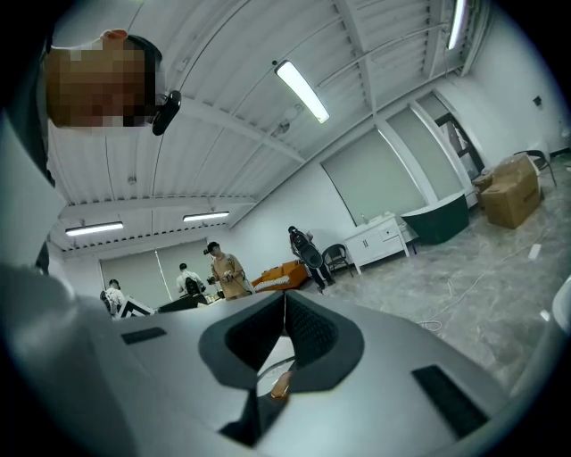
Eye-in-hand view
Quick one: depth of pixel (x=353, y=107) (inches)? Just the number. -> 80.3
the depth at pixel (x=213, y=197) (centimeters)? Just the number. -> 304.8
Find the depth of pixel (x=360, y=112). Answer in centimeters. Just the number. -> 213.7
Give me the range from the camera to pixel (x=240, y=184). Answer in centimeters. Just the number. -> 315.1
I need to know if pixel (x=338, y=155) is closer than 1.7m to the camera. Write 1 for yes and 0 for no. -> 0
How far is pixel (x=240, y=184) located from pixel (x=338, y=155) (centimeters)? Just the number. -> 248.8
